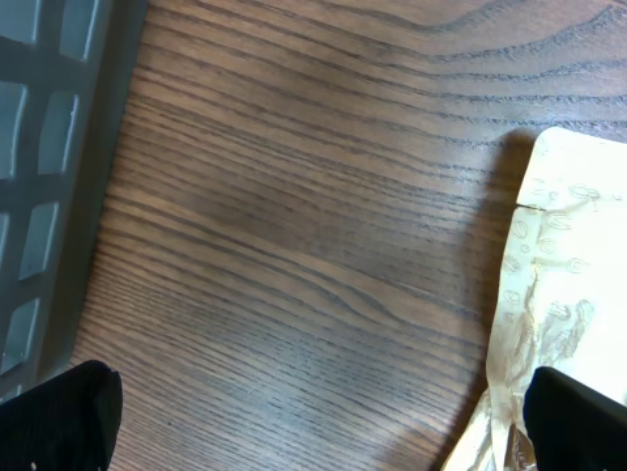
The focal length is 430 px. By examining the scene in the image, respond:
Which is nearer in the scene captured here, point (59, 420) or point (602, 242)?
point (59, 420)

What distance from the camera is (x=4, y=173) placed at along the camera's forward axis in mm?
114

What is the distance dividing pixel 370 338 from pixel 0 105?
0.147 metres

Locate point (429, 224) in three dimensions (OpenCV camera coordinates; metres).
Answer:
(0.046, -0.004, 0.168)

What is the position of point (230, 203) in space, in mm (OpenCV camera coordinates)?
(-35, -14, 181)

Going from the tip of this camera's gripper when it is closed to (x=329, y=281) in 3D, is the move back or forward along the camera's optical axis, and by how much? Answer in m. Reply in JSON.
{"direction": "forward", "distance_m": 0.084}

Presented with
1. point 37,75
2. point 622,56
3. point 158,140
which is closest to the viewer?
point 37,75

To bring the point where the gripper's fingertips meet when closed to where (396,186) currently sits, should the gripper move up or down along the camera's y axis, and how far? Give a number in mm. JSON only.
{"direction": "up", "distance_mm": 53}

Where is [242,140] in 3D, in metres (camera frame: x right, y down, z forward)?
(-0.029, -0.039, 0.175)

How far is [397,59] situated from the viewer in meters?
0.160

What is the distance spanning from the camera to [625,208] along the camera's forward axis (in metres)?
0.125

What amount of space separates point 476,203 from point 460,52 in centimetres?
5.6

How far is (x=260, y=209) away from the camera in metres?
0.179

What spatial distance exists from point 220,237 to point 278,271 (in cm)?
2.9

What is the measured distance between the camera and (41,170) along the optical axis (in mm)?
129

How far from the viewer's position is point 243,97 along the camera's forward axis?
6.78 inches

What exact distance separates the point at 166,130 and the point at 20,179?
6.9 cm

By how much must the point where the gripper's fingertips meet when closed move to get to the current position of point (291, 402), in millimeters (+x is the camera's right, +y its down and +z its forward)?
(-10, 41, 96)

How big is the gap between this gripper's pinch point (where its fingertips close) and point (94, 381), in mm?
47

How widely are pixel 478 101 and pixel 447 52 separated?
0.070 ft

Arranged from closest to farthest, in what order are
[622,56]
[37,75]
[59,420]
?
1. [59,420]
2. [37,75]
3. [622,56]

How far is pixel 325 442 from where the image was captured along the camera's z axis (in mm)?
192

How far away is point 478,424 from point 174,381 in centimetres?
13.8

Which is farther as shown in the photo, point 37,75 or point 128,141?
point 128,141

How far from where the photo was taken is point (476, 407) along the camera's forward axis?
0.177 m

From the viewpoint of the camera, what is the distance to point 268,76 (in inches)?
6.66
